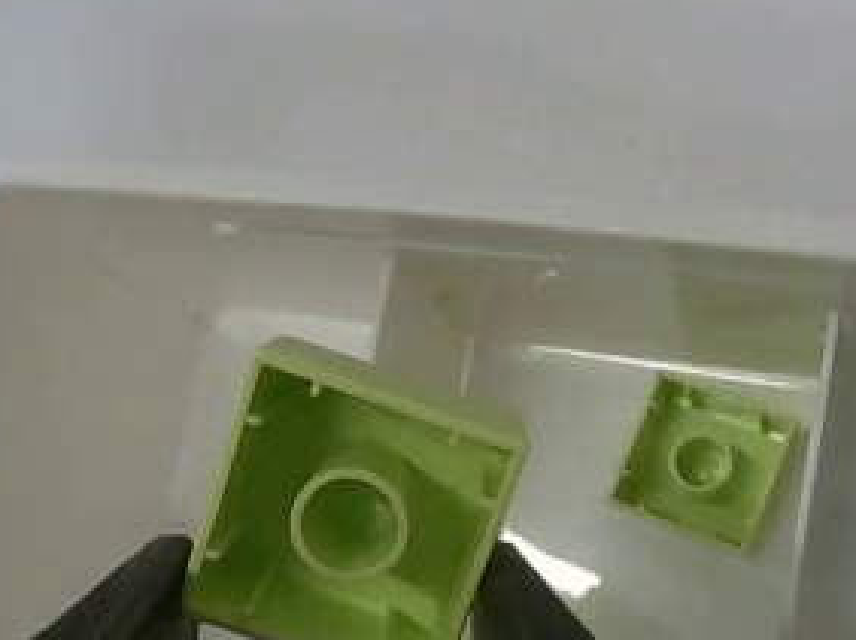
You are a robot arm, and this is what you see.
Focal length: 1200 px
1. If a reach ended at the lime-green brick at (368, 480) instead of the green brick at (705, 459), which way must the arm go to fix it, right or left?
Right.
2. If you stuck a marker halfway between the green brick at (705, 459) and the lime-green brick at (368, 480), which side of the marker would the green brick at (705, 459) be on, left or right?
Right.
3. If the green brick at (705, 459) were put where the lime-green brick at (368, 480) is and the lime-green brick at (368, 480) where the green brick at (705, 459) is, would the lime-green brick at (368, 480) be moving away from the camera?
Yes.
